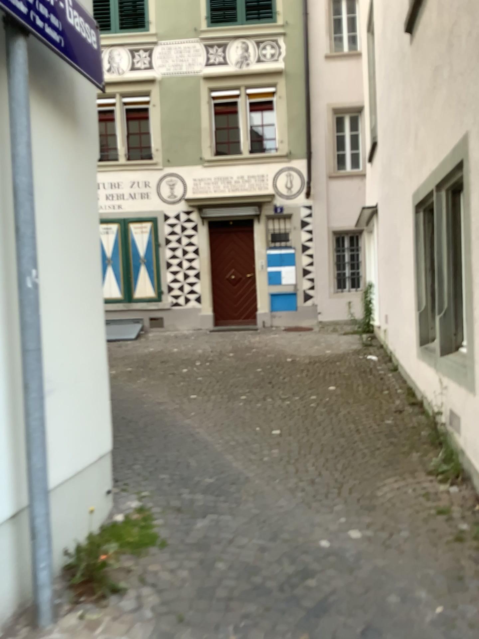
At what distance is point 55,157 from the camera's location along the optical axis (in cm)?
254

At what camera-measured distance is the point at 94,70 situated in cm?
263

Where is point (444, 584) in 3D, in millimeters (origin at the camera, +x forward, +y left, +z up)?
(2461, -952, -1245)

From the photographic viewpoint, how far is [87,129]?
2918 mm

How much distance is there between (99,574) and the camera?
93.4 inches

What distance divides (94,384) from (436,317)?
286 centimetres

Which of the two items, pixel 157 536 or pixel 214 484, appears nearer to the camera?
pixel 157 536

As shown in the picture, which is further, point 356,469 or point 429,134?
point 429,134

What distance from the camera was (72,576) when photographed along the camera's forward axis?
2.34 metres

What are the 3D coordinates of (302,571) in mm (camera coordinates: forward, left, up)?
(2559, -298, -1234)

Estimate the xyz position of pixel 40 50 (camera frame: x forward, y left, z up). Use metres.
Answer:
(2.37, 0.90, 1.20)

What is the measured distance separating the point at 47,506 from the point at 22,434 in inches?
12.2

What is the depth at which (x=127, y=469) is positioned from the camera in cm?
384

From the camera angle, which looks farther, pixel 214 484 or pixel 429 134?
pixel 429 134

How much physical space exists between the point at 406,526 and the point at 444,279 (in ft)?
6.50

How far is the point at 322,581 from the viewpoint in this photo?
2480 millimetres

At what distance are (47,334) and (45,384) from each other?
23 cm

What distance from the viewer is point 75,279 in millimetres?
2723

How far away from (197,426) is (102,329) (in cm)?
222

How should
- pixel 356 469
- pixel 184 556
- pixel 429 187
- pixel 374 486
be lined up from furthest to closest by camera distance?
pixel 429 187 > pixel 356 469 > pixel 374 486 > pixel 184 556

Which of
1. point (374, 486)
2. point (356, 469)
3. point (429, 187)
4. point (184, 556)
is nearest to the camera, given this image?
point (184, 556)

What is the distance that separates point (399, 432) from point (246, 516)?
1897 millimetres

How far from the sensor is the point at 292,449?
4305 mm
